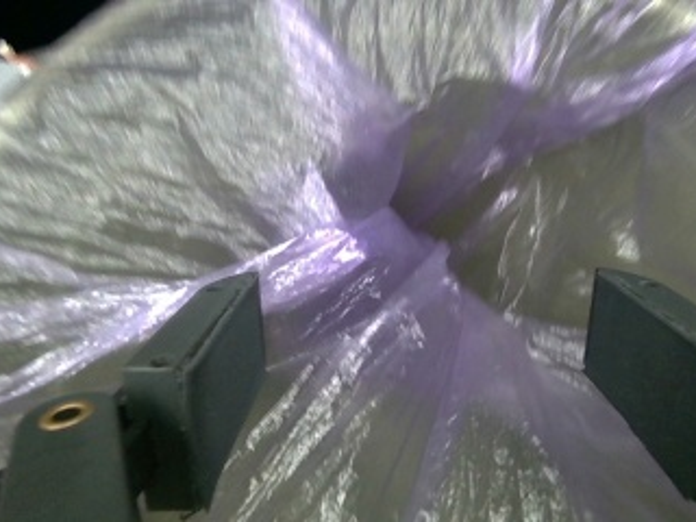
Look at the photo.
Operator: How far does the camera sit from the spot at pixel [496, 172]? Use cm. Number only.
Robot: 19.3
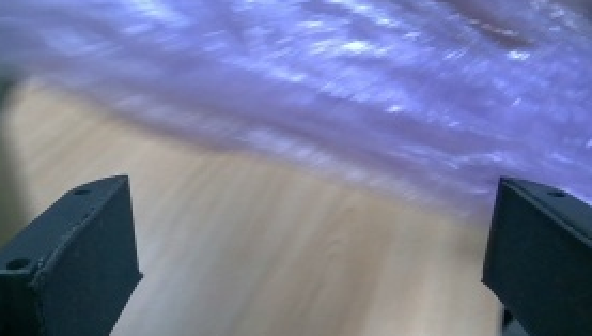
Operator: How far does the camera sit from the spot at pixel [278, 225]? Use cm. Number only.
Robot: 35.1
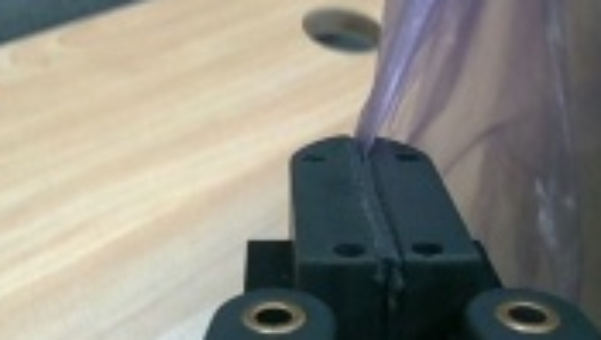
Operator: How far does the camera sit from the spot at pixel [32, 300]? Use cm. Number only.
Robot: 25.9
